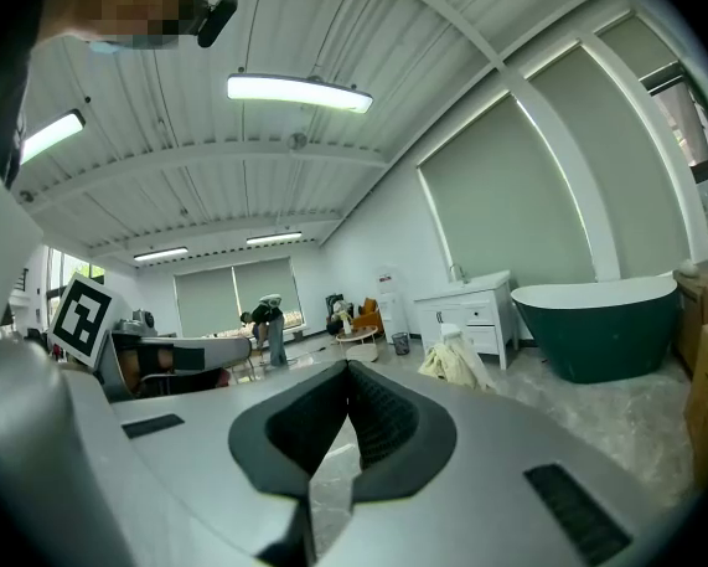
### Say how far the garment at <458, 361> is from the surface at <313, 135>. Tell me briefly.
Best guess: 242 centimeters.

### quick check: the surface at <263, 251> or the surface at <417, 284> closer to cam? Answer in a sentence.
That's the surface at <417, 284>.

